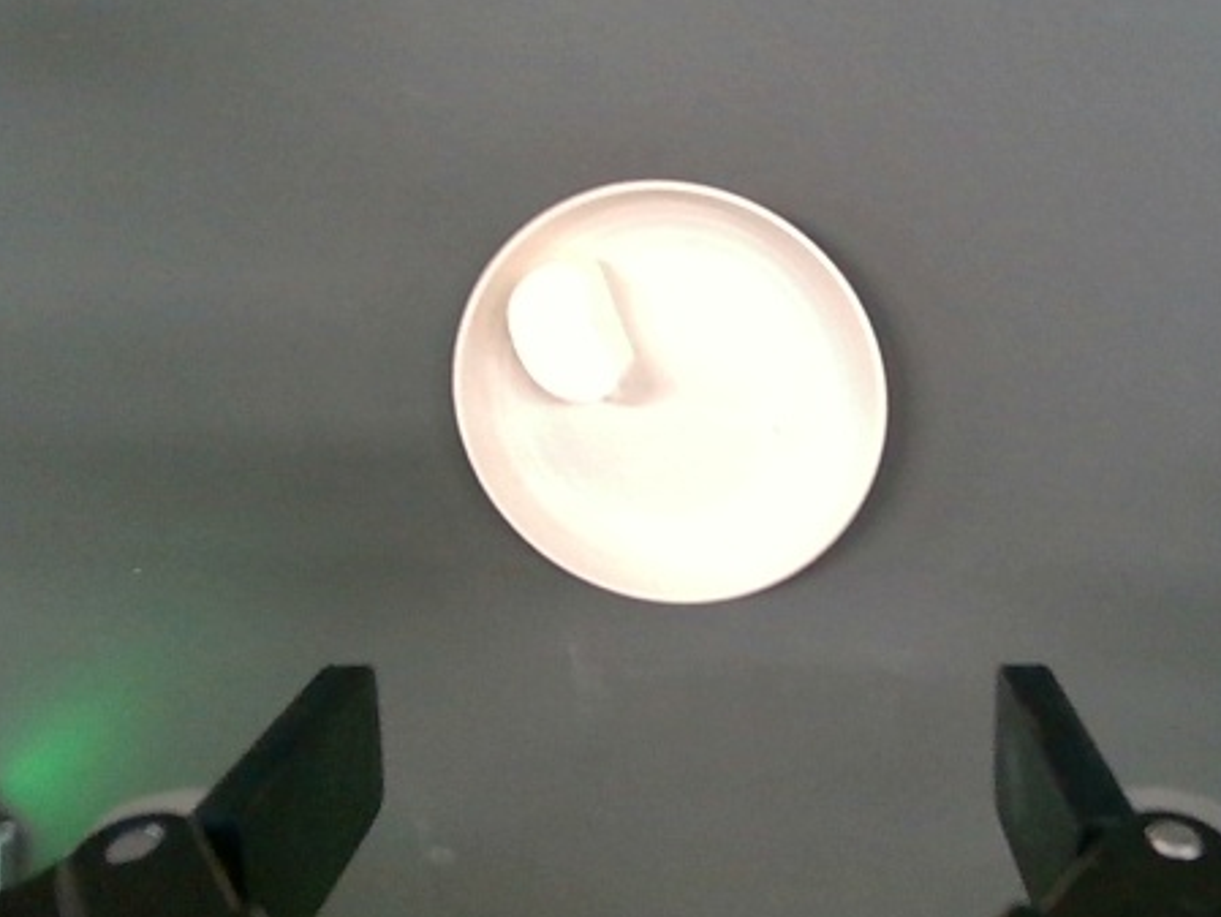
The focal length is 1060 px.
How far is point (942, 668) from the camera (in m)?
0.512
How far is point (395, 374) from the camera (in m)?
0.510
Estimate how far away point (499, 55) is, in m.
0.467
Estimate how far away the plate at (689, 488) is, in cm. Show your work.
True size ≈ 19.6 cm
Edges: (513, 236), (825, 548)
Apparent size = √((825 − 513)² + (548 − 236)²) = 441 px
Distance = focal length × true size ÷ apparent size = 1060 × 19.6 ÷ 441 = 47.1 cm
